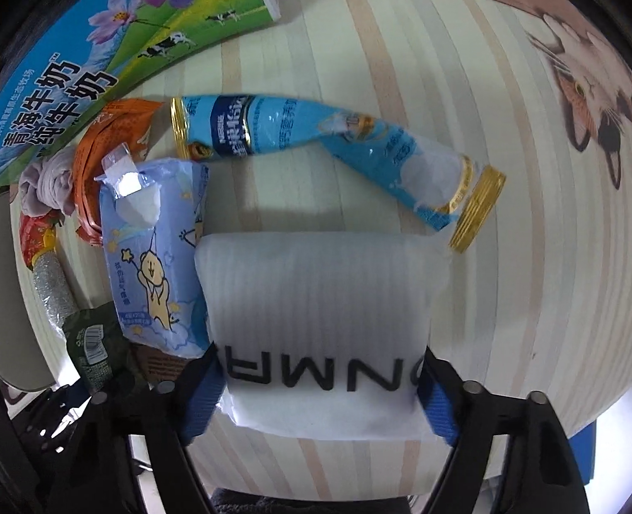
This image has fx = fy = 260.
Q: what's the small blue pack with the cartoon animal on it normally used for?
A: holding tissues
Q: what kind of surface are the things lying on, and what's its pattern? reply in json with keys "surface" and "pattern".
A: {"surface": "tabletop", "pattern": "pale stripes"}
Q: The desk at (x=506, y=233) — depth?
A: roughly 11.3 centimetres
Q: I want to know how far the white pack at (x=320, y=317) is from the camera.
A: roughly 8.9 centimetres
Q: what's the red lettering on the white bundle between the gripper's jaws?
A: the lettering is black, not red
